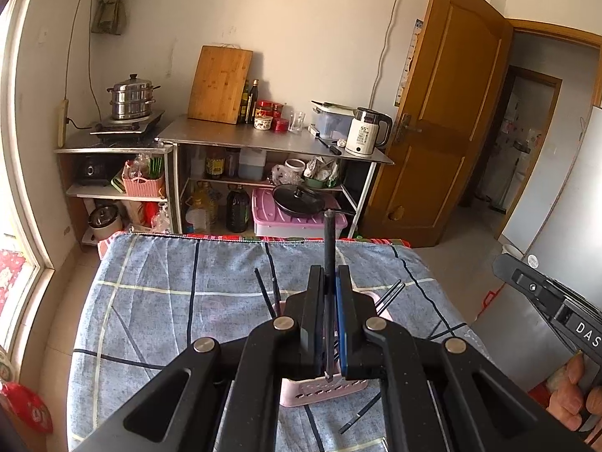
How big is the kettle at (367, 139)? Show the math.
True span ~ 23.7 cm
Endpoints: (363, 156), (375, 111)
Apparent span = sqrt((375 - 363)**2 + (156 - 111)**2) = 47 px
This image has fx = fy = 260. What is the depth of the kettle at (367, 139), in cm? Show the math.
Depth = focal length * true span / apparent span = 260 * 23.7 / 47 = 131.1 cm
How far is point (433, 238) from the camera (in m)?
2.02
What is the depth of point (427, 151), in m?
1.53
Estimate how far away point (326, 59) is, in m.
1.40
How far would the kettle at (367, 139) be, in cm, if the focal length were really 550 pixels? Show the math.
Depth = focal length * true span / apparent span = 550 * 23.7 / 47 = 277.3 cm
